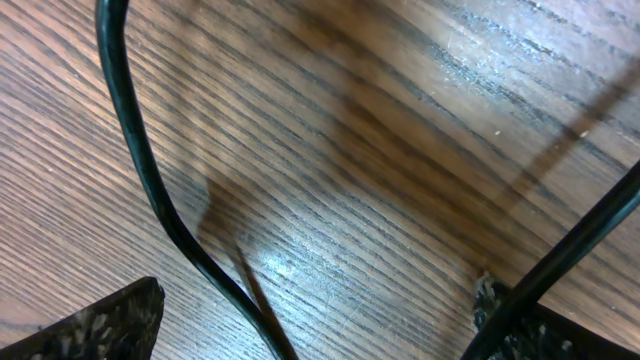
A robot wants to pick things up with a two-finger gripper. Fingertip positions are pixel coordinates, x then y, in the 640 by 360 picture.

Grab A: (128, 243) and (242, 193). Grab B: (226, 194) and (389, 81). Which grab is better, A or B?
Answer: A

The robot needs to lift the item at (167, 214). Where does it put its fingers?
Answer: [[162, 258], [229, 229]]

